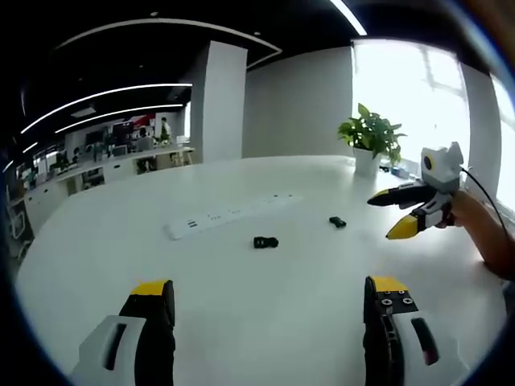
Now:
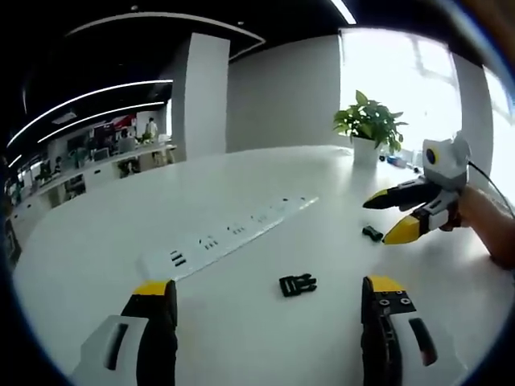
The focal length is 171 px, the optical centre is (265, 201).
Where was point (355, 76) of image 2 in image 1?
[367, 88]
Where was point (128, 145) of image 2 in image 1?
[146, 144]
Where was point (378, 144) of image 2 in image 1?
[376, 154]
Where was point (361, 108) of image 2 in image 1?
[363, 121]
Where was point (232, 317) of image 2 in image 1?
[222, 257]
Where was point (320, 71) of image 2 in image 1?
[333, 83]
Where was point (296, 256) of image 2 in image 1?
[273, 230]
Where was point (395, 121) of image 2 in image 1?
[395, 133]
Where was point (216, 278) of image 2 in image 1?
[216, 237]
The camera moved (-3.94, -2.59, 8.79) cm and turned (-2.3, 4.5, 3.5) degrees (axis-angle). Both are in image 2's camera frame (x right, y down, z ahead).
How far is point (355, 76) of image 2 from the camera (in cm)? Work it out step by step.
Match in image 1: (367, 88)
Lens distortion: too large to triangulate
Depth ≈ 155.9 cm
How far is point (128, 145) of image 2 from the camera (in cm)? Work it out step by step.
Match in image 1: (146, 144)
Lens distortion: too large to triangulate
Depth ≈ 207.1 cm
